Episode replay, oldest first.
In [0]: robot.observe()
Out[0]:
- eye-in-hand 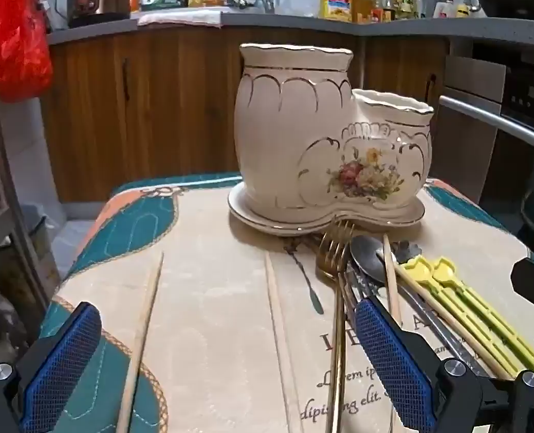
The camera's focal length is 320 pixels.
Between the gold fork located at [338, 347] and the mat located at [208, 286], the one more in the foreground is the gold fork.
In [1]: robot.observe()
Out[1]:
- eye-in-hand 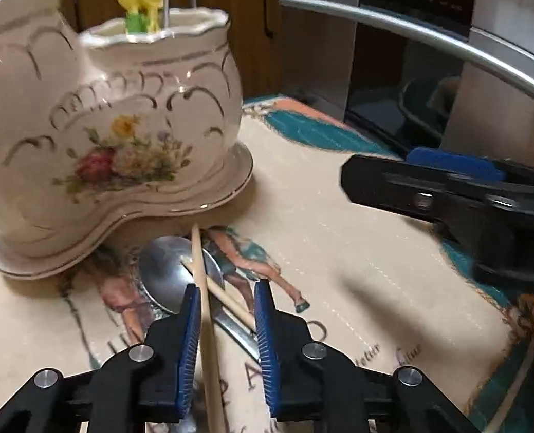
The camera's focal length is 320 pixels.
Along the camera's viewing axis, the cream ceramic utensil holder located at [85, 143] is 4.7 inches out.
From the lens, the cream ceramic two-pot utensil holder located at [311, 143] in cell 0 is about 8.2 inches away.
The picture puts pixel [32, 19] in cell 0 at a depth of 23.6 inches.
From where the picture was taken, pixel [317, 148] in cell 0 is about 8.3 inches away.
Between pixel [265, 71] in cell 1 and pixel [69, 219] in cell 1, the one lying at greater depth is pixel [265, 71] in cell 1.
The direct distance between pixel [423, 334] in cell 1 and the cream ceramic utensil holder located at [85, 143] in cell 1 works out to 7.4 inches.
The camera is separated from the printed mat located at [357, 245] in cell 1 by 7.3 inches.
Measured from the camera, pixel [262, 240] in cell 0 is 10.2 inches away.
